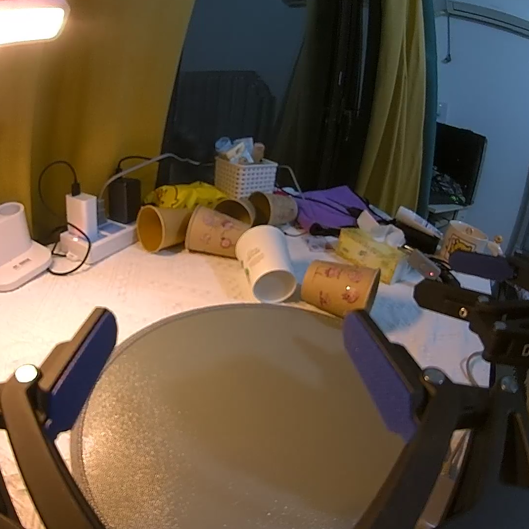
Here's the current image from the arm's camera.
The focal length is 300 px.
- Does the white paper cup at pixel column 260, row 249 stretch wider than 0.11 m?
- no
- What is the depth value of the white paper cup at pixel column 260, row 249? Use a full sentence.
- From where the picture was taken, the white paper cup at pixel column 260, row 249 is about 365 mm away.
